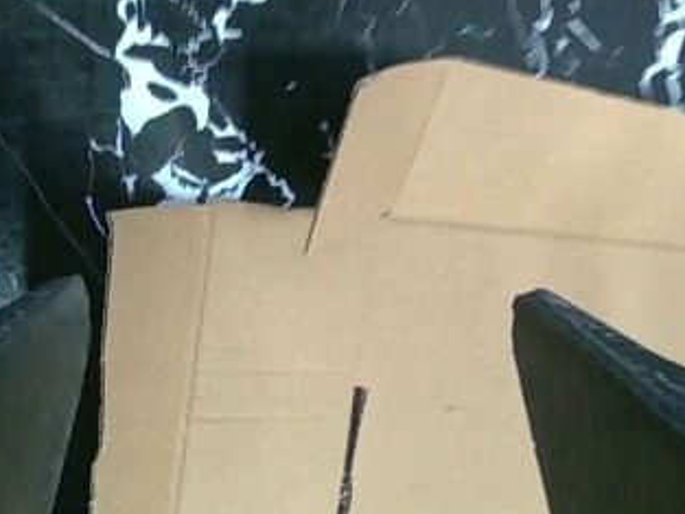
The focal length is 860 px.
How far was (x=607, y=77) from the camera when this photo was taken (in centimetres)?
33.6

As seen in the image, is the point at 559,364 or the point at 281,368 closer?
the point at 559,364

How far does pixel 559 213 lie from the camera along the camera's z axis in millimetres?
330

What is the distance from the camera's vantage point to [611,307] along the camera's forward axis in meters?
0.35

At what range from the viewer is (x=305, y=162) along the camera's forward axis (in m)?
0.28

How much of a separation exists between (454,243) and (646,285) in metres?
0.10

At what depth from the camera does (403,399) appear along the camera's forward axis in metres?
0.31

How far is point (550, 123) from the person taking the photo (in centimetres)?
30.0

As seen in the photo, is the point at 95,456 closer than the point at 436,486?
Yes

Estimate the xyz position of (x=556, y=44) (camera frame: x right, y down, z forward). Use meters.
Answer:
(0.081, -0.081, 0.321)

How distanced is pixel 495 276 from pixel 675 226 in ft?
0.31

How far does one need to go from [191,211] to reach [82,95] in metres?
0.05

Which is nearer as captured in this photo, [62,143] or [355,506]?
[62,143]

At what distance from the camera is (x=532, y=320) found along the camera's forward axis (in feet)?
0.45

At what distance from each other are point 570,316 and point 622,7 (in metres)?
0.24

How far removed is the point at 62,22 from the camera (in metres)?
0.23

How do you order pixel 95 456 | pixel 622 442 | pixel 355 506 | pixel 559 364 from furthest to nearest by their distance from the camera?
pixel 355 506, pixel 95 456, pixel 559 364, pixel 622 442

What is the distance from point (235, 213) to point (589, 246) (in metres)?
0.15

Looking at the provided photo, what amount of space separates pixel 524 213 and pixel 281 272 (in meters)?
0.10

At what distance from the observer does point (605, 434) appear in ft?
0.36

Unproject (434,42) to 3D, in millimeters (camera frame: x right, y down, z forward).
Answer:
(32, -75, 294)

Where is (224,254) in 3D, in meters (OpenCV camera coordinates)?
(-0.037, -0.001, 0.269)

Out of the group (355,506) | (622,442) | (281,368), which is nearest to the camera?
(622,442)
